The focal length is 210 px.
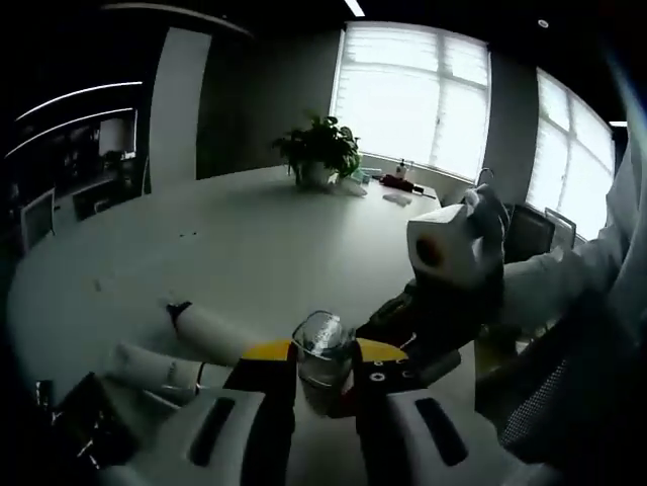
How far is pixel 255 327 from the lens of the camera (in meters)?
0.25

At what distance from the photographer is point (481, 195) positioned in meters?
0.12

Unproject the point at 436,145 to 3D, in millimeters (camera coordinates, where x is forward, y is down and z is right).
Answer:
(1892, -1040, 1159)

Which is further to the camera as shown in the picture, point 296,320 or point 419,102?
point 419,102

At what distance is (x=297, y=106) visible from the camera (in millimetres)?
2251

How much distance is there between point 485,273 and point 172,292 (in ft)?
1.27

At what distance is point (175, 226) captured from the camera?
46.1 cm

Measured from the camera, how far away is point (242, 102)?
97.71 inches

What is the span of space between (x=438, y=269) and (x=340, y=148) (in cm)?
80.4

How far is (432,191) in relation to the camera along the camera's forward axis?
1425 mm

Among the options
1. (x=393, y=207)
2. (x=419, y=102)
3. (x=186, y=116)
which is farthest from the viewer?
(x=186, y=116)

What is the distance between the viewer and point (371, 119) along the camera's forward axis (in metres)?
2.07

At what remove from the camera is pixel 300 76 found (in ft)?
6.81

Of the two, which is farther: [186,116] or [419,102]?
[186,116]

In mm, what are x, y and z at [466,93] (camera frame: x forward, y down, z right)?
(1499, -1606, 1498)

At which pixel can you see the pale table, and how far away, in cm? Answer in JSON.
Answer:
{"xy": [233, 243], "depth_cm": 42.6}

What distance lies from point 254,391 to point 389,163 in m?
2.39

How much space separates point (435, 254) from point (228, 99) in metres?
3.66
